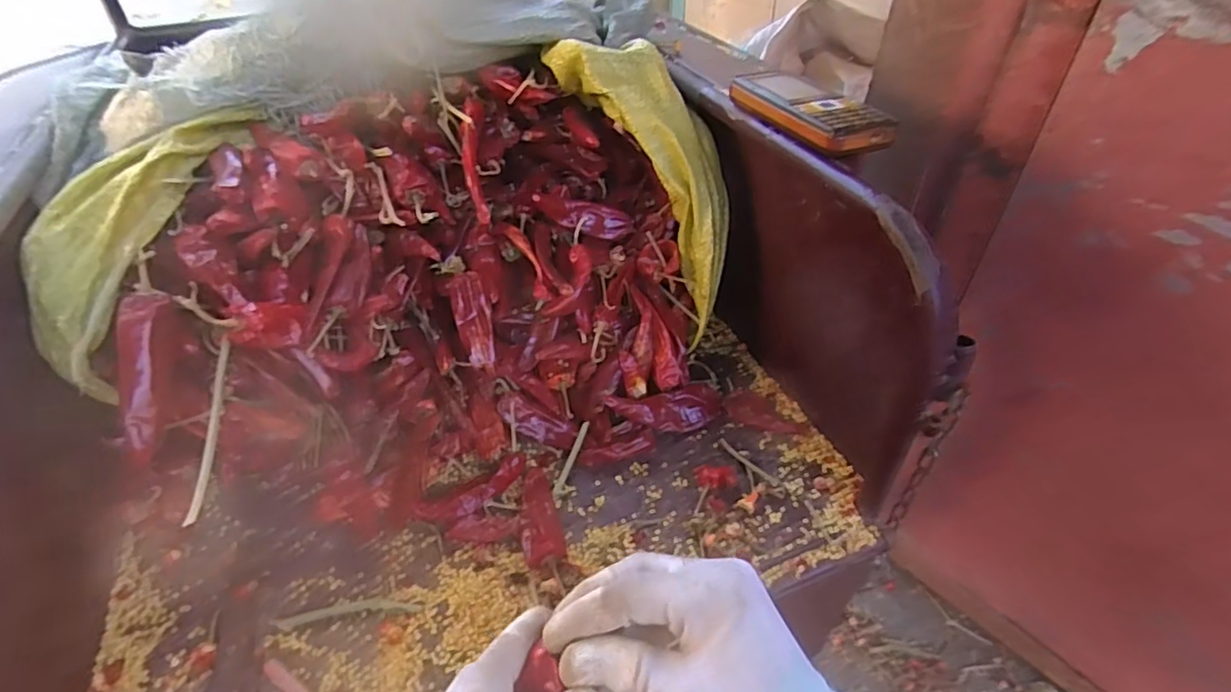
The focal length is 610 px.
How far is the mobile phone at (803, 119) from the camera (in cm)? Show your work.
Edges: (732, 81), (889, 145)
Actual size across the view ≈ 12.6 cm
Size in pixels = √((889 − 732)² + (145 − 81)²) = 170 px
Distance from the camera = focal length × actual size ÷ size in pixels = 610 × 12.6 ÷ 170 = 45.2 cm
